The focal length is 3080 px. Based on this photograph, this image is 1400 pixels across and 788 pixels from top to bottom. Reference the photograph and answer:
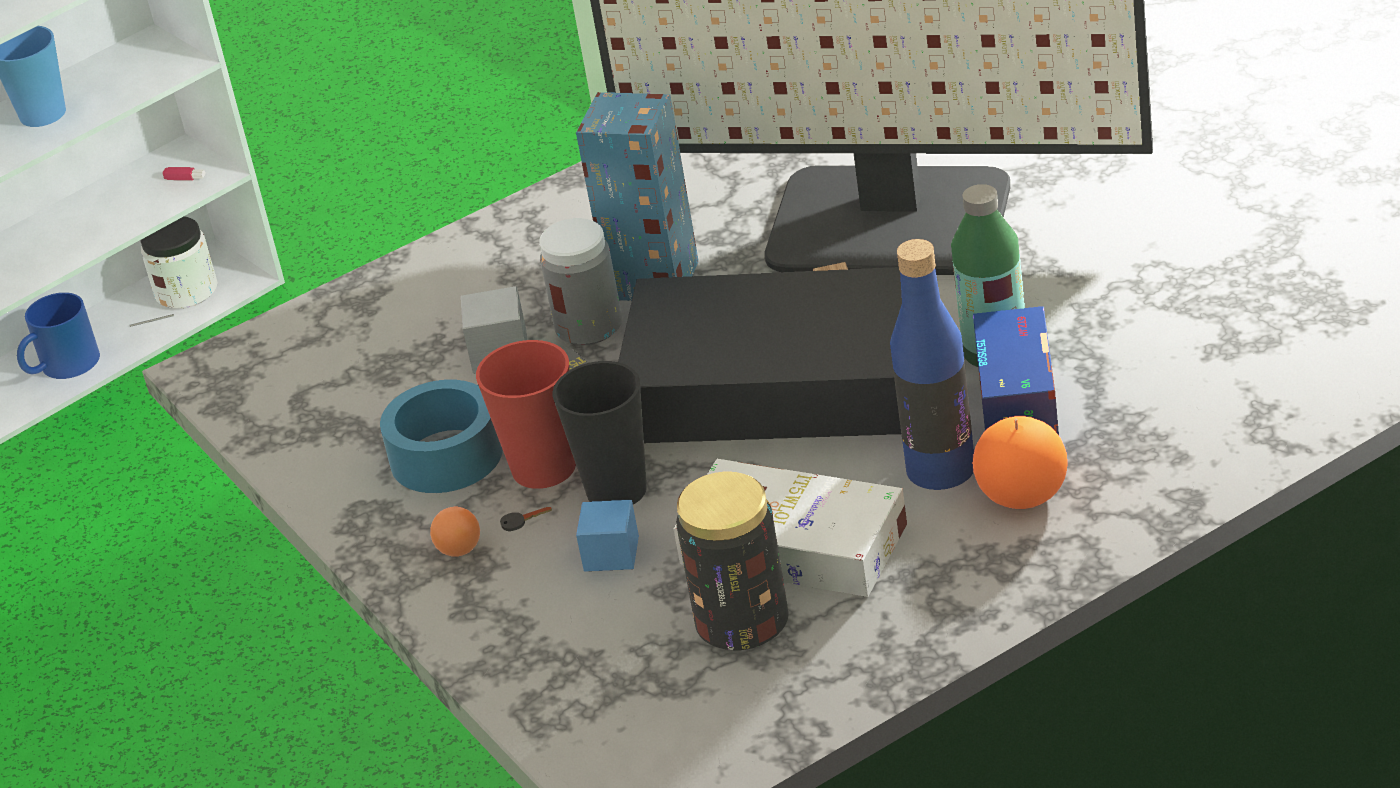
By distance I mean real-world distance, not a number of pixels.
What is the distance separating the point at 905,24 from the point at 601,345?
1.338ft

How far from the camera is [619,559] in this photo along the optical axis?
2.60 metres

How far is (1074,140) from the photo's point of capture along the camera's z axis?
2.85 m

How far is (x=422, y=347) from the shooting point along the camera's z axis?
9.538ft

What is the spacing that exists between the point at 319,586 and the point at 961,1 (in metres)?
1.31

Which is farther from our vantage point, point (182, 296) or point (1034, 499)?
point (182, 296)

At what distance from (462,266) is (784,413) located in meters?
0.45

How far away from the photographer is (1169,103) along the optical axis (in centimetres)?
305.9

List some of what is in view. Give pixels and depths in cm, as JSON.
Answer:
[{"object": "cup", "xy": [604, 429], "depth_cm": 261.0}]

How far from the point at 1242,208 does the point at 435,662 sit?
2.956 feet

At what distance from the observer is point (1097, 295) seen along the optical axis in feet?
9.27

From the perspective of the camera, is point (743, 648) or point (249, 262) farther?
point (249, 262)

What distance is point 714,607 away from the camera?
248.0 centimetres

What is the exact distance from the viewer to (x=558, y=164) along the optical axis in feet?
14.41

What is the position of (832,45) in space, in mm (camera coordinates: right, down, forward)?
(122, -322, 2845)

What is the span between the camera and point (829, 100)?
2883 mm

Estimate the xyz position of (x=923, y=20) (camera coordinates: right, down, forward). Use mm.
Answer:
(203, -340, 2807)

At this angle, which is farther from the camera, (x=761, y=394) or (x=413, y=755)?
(x=413, y=755)
